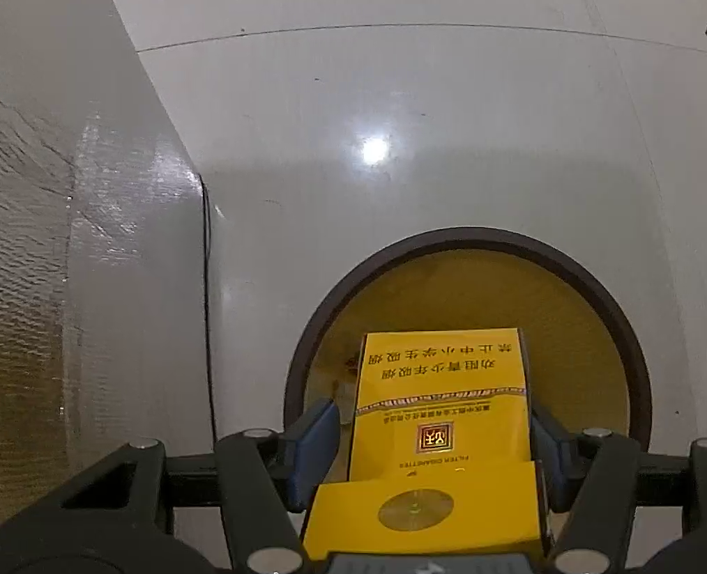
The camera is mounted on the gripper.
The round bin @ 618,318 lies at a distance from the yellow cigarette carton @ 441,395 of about 24.2 centimetres.
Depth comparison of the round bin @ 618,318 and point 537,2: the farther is point 537,2.
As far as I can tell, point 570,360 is 39.3 centimetres from the camera.
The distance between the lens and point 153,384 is 35.2 centimetres.
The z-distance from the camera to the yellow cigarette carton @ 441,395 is 14.5 centimetres.
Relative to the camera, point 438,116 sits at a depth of 65.2 centimetres.
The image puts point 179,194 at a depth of 47.7 centimetres.
